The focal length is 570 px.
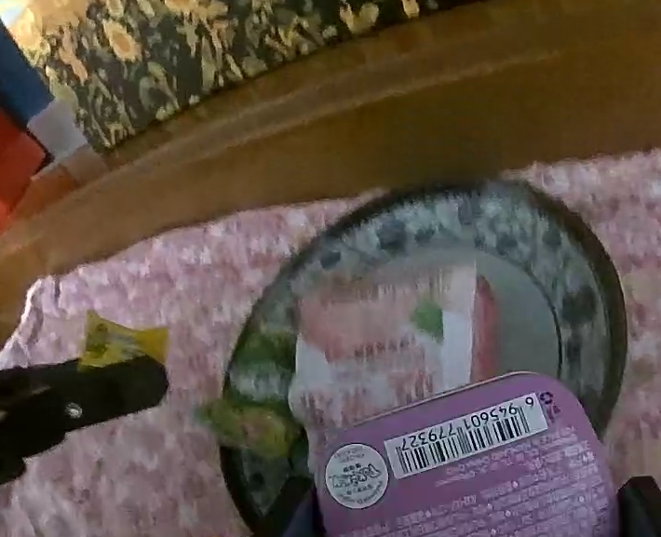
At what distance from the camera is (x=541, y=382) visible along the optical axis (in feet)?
0.35

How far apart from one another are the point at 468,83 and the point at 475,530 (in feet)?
0.58

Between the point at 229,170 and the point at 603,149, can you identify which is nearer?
the point at 603,149

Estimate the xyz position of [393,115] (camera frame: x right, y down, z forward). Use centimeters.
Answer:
(2.5, -6.7, 24.3)

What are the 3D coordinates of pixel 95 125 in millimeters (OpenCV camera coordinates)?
(-181, -109, 397)

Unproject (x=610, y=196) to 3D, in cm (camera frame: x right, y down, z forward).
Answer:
(10.5, -3.0, 20.0)

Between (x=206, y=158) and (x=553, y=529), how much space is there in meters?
0.27

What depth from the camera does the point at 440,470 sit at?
101 mm

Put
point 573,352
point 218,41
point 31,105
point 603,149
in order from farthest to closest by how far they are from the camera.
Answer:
point 31,105 > point 218,41 > point 603,149 > point 573,352

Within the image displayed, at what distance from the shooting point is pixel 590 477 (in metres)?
0.09

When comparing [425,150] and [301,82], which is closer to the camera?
[425,150]

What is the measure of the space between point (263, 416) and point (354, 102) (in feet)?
0.45

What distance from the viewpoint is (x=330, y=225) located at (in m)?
0.28

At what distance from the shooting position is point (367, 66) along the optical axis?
0.808 ft

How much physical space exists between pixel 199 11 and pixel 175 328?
18.1 cm

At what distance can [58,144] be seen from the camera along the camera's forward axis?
605mm

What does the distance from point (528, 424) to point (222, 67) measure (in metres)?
0.28

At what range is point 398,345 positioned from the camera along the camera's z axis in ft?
0.64

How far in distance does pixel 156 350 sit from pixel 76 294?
0.29 metres

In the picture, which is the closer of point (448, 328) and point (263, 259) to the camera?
point (448, 328)

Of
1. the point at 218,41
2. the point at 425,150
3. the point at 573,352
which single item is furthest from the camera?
the point at 218,41

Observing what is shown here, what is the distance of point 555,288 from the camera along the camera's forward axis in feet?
0.66

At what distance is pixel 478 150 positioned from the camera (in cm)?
23.8
